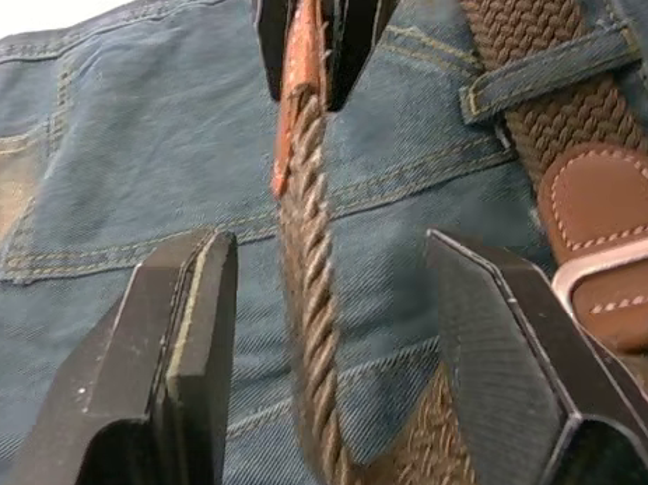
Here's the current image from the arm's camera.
The camera is separated from the braided belt @ (318,350) by 8.2 cm.
Ranking the spot at pixel (86,297) and the spot at pixel (626,231) by depth, the farther comes out as the spot at pixel (86,297).
The spot at pixel (427,218) sits 15.1 cm from the camera.
Looking through the camera, the spot at pixel (505,348) is about 7.1 cm away.
The camera depth at the spot at pixel (584,77) is 14.0 cm.
The direct distance between the spot at pixel (484,196) and the braided belt @ (318,350) works out to 8.4 cm.
Relative to the camera, the spot at pixel (484,196) sits at a depth of 14.9 cm.
